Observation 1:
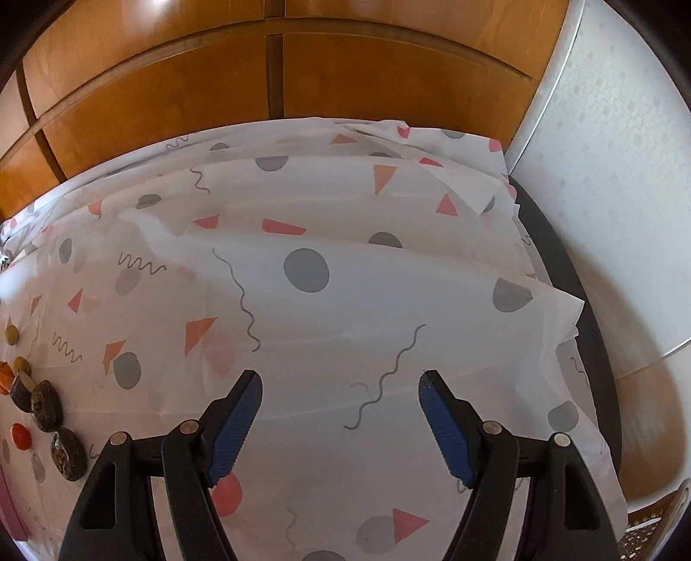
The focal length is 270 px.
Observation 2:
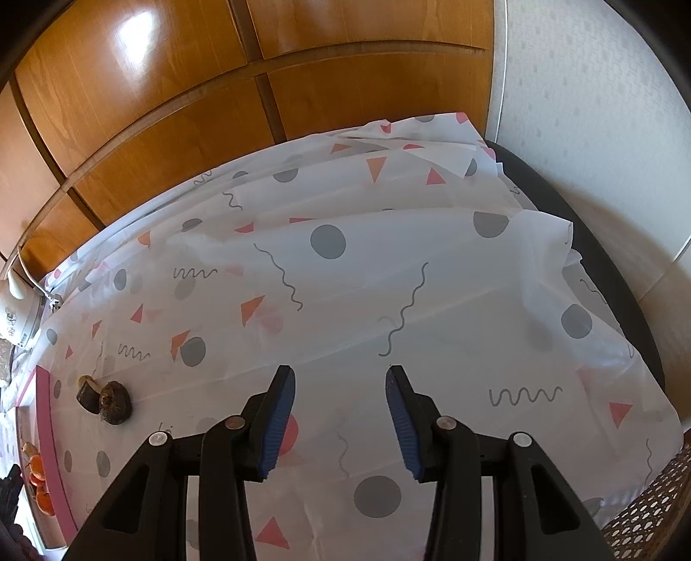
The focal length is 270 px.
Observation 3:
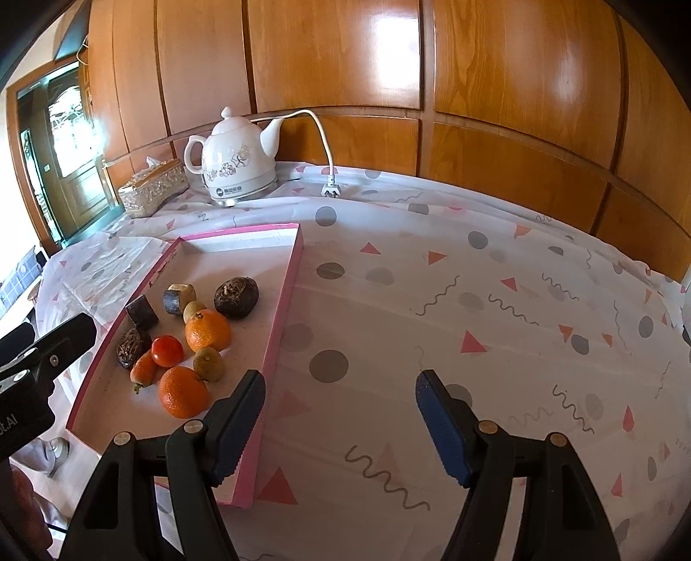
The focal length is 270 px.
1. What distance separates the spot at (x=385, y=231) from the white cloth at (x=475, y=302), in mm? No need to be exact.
158 millimeters.
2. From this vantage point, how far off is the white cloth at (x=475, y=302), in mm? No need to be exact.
259 millimeters.
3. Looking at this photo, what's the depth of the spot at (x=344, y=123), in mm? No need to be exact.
435 millimeters.
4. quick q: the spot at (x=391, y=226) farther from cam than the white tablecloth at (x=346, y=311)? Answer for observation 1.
Yes.
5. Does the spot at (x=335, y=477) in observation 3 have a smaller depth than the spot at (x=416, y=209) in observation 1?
Yes.
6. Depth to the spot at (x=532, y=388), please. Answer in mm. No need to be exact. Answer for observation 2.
157 millimeters.
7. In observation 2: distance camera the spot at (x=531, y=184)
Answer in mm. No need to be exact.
278 millimeters.
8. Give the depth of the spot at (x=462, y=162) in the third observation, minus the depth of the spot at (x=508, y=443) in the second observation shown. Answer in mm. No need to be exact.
334 millimeters.
